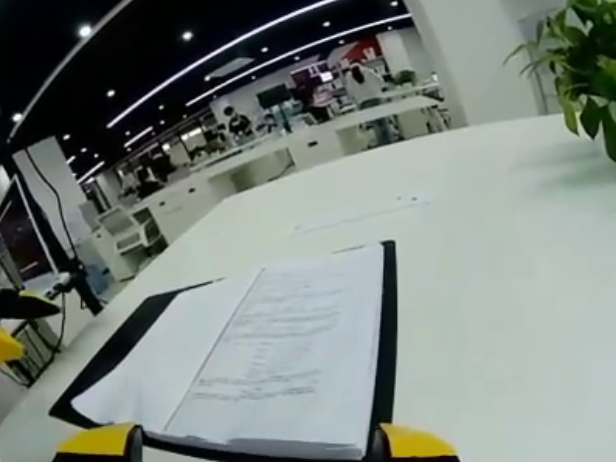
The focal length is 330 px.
### Find the distance between the folder @ (x=387, y=326) and the camera.
a: 293 mm
b: 138 mm
a

### Find the distance between point (x=14, y=256) and the camera.
a: 1112 mm
b: 608 mm
c: 332 mm
d: 182 mm
b

### Find the distance between point (x=519, y=272) and the camera.
a: 544 mm
b: 290 mm
b

### Find the distance between point (x=455, y=399) and the camera.
a: 337 mm
b: 113 mm
c: 195 mm
d: 66 mm
c

### Find the distance between point (x=339, y=341) and the camera.
a: 515 mm
b: 285 mm
c: 158 mm
b

